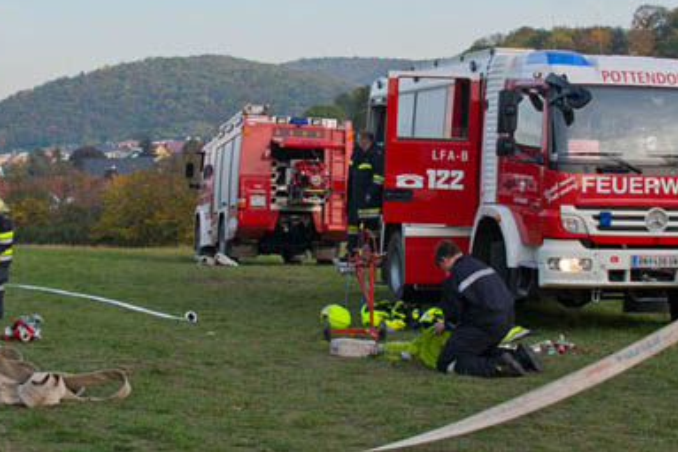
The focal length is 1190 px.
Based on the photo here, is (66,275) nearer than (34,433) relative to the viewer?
No

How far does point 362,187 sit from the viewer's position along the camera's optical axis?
651 inches

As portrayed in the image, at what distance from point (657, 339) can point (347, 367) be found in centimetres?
365

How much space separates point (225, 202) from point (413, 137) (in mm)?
13077

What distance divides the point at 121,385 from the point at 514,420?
307 centimetres

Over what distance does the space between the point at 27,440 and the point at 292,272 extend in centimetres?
1677

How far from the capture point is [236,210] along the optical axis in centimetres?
2623

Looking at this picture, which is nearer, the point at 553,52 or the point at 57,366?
the point at 57,366

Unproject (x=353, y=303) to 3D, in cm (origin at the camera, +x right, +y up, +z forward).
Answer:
(20, -110, 1683)

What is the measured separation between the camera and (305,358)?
11.5 metres

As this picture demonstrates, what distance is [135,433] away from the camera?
754cm

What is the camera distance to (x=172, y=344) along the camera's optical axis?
40.2ft

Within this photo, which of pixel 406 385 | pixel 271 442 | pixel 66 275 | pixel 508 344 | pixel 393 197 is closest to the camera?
pixel 271 442

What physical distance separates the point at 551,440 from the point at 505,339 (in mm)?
3417

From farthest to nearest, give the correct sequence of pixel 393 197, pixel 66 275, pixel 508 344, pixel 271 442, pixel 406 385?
pixel 66 275 → pixel 393 197 → pixel 508 344 → pixel 406 385 → pixel 271 442

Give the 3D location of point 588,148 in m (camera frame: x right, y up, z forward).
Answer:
(2.73, 0.85, 13.02)

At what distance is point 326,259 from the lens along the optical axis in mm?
27798

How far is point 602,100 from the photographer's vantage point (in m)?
13.3

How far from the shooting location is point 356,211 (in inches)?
665

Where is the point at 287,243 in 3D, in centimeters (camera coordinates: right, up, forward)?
(-115, -40, 2684)

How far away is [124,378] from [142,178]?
216 feet

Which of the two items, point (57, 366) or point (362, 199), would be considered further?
point (362, 199)

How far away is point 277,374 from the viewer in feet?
34.1
